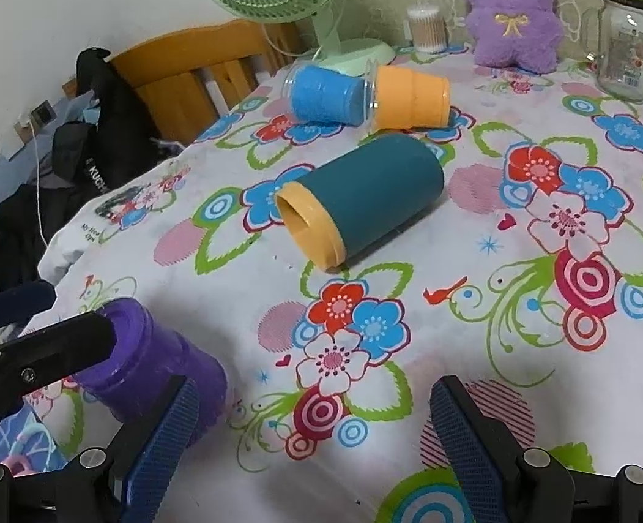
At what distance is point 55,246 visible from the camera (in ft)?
1.861

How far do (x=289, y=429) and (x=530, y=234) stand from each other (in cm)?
20.3

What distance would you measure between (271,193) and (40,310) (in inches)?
8.90

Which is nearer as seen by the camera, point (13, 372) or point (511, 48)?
point (13, 372)

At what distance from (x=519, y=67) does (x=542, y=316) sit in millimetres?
409

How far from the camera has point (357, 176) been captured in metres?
0.238

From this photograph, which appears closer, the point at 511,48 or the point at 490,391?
the point at 490,391

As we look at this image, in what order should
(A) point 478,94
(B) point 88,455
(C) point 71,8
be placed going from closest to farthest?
(B) point 88,455 < (A) point 478,94 < (C) point 71,8

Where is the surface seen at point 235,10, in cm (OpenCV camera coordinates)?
(-12.0, -36.3, 44.4)

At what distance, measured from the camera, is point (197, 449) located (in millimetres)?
193

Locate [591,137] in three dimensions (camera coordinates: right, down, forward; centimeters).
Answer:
(26.9, -12.8, 29.1)

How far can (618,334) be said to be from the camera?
0.168 meters

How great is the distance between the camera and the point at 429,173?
0.810 ft

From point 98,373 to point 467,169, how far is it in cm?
30.0

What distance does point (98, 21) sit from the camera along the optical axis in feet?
2.533

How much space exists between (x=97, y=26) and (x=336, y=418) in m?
1.171

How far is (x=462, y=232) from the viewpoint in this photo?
25.3 cm

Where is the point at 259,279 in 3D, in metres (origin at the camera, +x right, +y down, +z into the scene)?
(-0.045, 0.013, 0.273)

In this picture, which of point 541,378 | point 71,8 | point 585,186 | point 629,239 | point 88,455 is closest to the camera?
point 88,455

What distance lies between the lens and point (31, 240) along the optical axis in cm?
82.3

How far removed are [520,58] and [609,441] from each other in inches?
18.55

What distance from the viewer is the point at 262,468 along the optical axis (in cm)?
17.8

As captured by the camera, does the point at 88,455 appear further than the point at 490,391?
No
